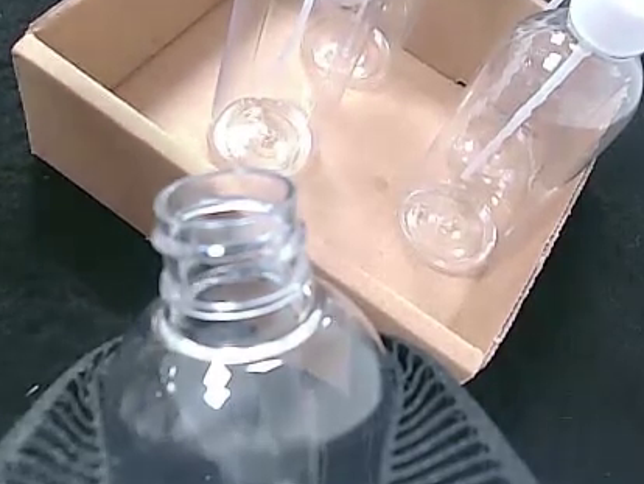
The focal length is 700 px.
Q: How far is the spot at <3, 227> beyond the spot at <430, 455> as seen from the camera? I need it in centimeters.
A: The spot at <3, 227> sits 11.9 cm further back.
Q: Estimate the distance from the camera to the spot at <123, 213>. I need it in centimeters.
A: Somewhere near 22.5 cm.
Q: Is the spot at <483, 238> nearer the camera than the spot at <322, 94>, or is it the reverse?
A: It looks like the spot at <322, 94> is nearer.
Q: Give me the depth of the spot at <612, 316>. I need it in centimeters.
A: That's 26.0 cm.
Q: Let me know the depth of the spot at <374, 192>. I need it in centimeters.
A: About 25.8 cm from the camera.
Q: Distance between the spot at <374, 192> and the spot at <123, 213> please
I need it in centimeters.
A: It comes to 9.0 cm.
